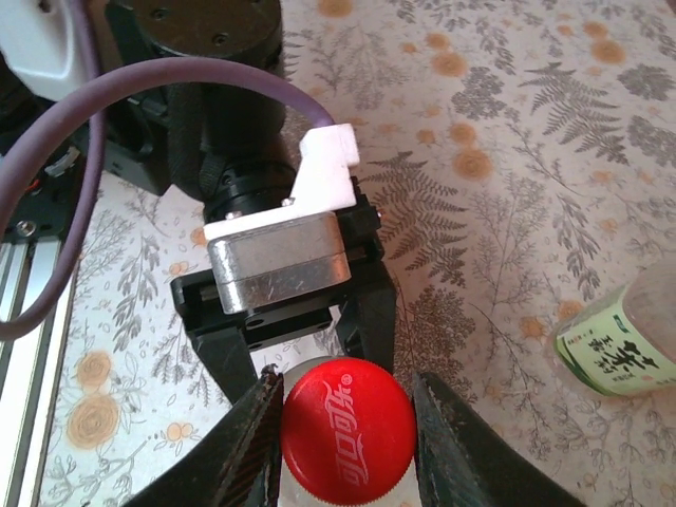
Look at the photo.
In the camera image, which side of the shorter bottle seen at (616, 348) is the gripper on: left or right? left
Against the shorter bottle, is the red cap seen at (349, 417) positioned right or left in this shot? left
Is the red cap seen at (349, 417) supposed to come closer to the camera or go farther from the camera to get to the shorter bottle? farther
